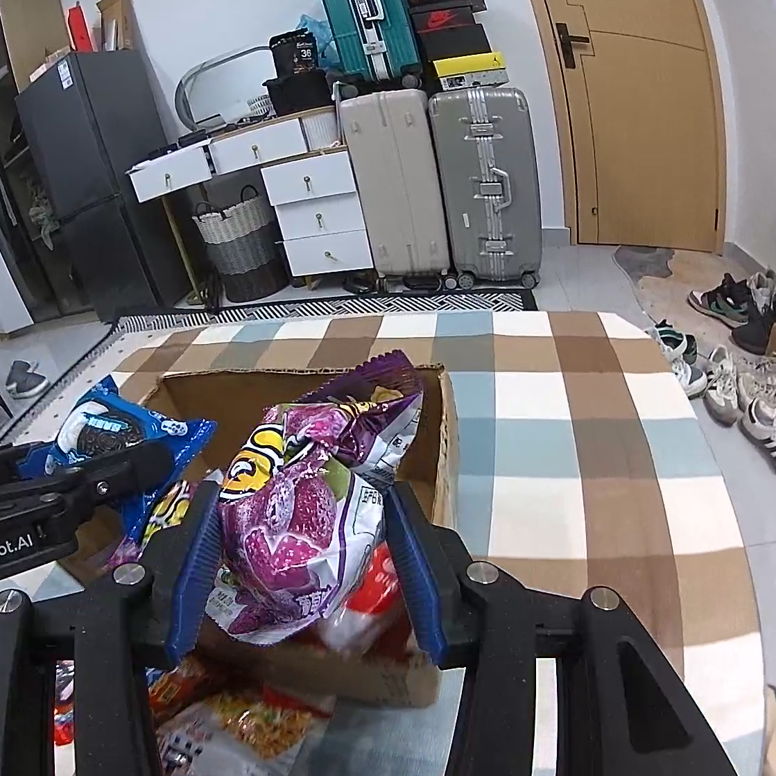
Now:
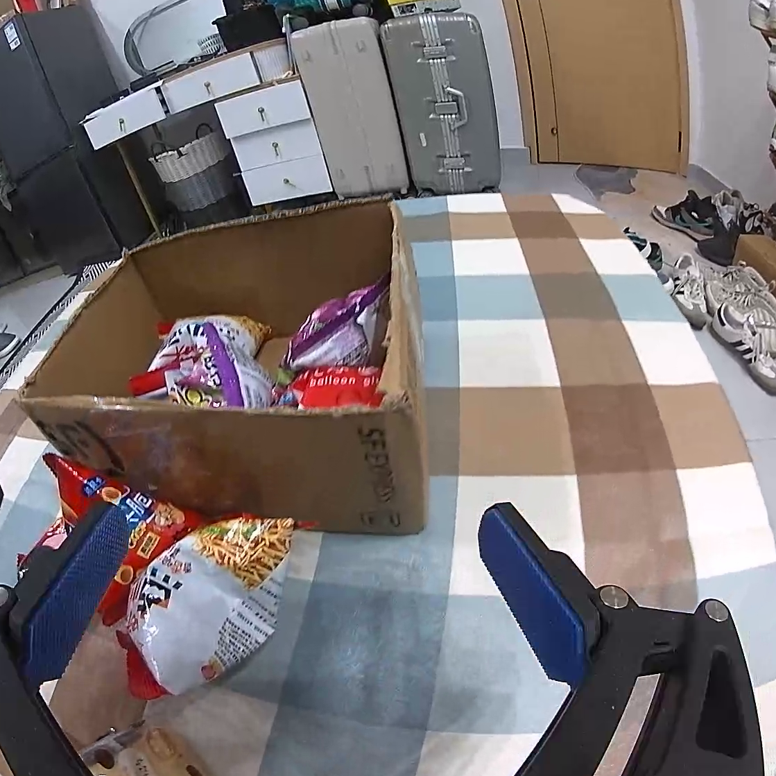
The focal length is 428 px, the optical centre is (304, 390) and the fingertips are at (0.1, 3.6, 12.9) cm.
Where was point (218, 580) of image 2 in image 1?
[237, 748]
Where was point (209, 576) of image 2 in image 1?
[229, 745]
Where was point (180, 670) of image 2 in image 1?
out of view
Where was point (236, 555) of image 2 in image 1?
[256, 734]
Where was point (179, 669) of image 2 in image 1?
out of view
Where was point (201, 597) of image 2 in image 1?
[220, 763]
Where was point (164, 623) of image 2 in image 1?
out of view
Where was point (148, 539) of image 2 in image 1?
[169, 688]
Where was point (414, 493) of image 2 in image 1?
[427, 694]
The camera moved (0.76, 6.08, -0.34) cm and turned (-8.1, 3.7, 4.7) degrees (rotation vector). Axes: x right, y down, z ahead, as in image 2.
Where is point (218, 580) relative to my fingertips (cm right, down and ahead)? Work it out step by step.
Same point in image 1: (237, 748)
Lens distortion: too large to triangulate
Depth ≈ 15.3 cm
Right of the camera ≈ -3.4 cm
Down from the camera ≈ 7.4 cm
From the fingertips = (right, down, depth) − fingertips = (-3.4, 7.4, 15.3) − (0.1, 3.6, 12.9) = (-3.5, 3.8, 2.4) cm
If I closed now, would that point be between the fingertips? no
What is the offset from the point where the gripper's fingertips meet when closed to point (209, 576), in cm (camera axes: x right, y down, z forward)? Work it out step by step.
Same point in image 1: (229, 745)
Lens distortion: too large to triangulate
Depth ≈ 15.3 cm
Right of the camera ≈ -3.7 cm
Down from the camera ≈ 7.3 cm
From the fingertips = (right, down, depth) − fingertips = (-3.7, 7.3, 15.3) − (0.1, 3.6, 12.9) = (-3.8, 3.7, 2.4) cm
If I closed now, would that point be between the fingertips? no
